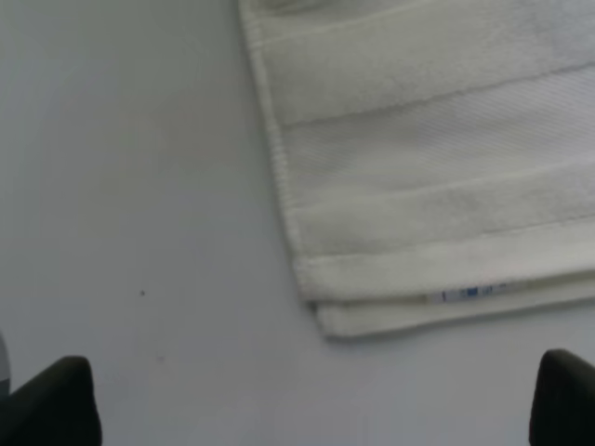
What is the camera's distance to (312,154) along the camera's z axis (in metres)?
0.200

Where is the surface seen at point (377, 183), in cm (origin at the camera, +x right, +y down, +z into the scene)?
(2.9, -1.5, 19.8)

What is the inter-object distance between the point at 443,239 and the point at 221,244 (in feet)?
0.269

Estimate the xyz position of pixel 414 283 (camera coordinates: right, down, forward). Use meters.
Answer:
(0.042, 0.020, 0.200)

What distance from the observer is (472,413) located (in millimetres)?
214

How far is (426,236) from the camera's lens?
0.198 m

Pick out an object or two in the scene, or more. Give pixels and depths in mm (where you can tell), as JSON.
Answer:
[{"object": "small tag", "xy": [473, 292], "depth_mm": 200}, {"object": "woven band", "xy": [446, 121]}]

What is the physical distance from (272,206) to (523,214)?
0.088 m

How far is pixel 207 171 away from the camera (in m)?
0.209

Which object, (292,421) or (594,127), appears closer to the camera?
(594,127)

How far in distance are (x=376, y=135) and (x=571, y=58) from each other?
0.066 metres

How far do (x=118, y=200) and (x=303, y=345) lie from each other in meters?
0.091

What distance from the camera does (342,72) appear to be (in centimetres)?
19.2

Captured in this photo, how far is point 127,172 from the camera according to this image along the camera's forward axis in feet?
0.700

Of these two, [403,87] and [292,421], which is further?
[292,421]

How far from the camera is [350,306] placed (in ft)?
0.680

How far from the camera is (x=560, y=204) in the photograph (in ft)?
0.627
